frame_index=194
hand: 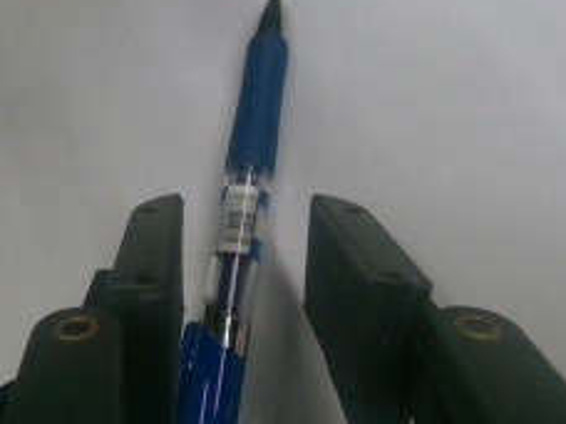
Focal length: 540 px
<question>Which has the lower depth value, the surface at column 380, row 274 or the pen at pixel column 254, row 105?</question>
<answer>surface at column 380, row 274</answer>
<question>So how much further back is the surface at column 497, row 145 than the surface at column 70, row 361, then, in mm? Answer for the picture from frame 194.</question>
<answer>82</answer>
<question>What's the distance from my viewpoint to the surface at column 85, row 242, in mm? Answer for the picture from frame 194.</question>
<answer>135</answer>
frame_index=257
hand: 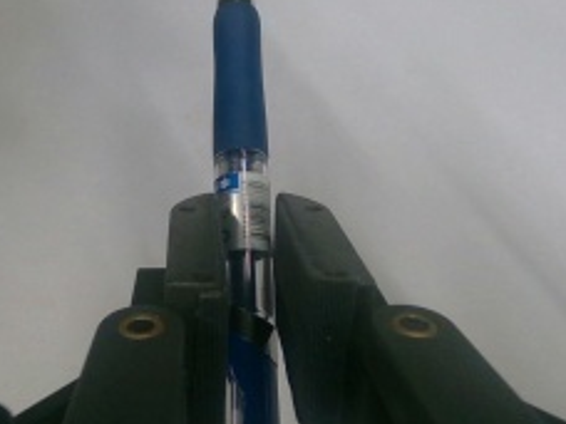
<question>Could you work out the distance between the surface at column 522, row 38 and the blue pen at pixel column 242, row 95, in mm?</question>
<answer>144</answer>
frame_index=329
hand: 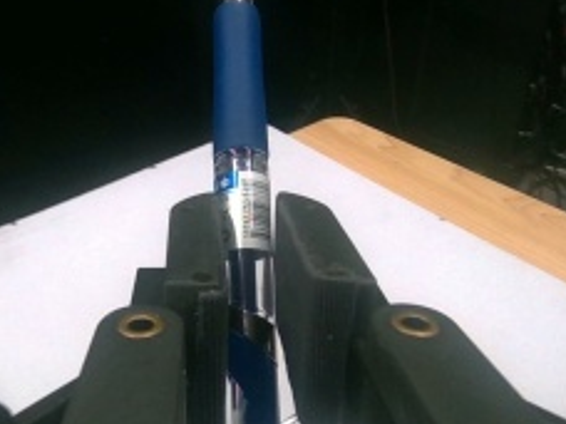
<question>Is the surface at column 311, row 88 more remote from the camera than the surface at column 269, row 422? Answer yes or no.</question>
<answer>yes</answer>
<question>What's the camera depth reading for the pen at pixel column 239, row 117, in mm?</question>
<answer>97</answer>
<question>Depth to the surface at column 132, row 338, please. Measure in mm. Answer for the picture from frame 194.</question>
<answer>68</answer>
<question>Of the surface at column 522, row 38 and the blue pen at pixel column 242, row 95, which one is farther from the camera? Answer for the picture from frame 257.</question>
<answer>surface at column 522, row 38</answer>
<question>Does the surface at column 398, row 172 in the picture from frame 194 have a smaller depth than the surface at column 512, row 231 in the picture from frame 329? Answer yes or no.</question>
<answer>yes</answer>
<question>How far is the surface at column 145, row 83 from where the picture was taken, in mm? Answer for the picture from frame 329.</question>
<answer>1040</answer>
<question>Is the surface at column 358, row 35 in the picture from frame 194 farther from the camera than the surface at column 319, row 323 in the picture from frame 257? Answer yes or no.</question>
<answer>yes</answer>
